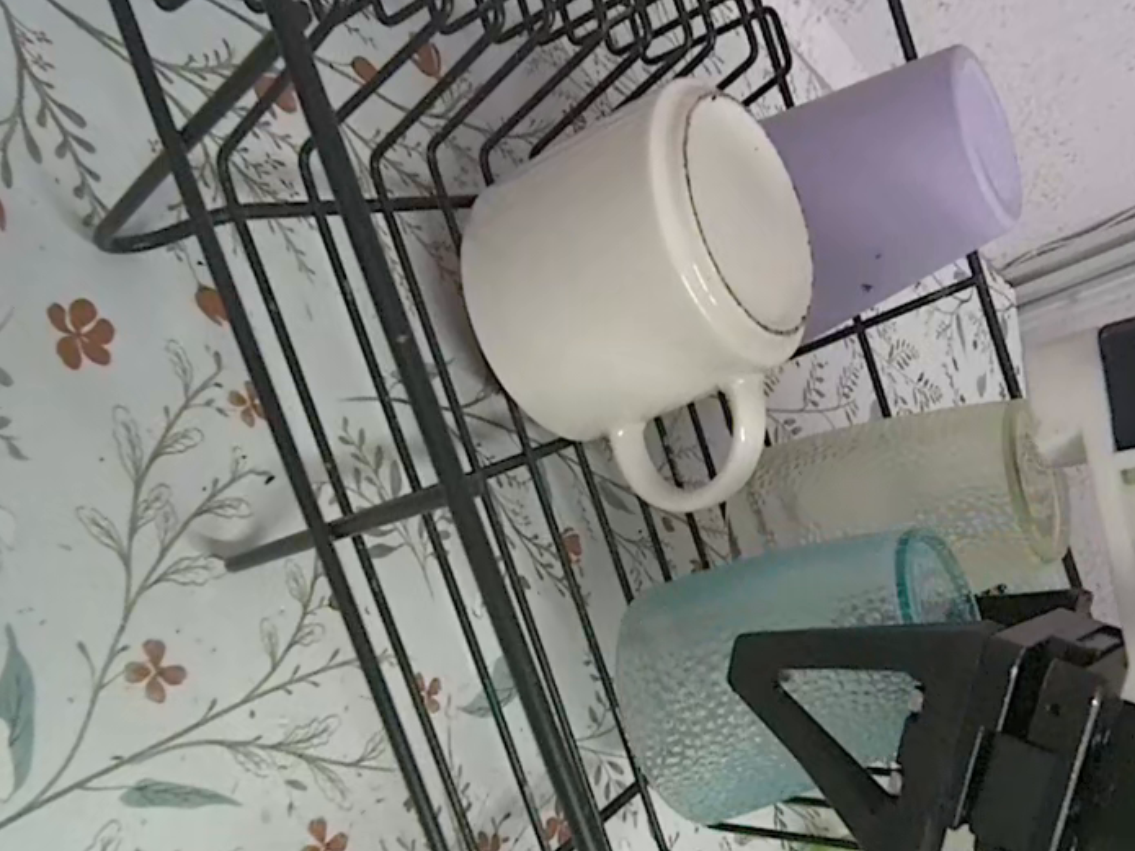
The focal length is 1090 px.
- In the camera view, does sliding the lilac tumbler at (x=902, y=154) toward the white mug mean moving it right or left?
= left
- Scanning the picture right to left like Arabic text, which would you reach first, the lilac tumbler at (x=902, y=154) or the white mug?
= the lilac tumbler
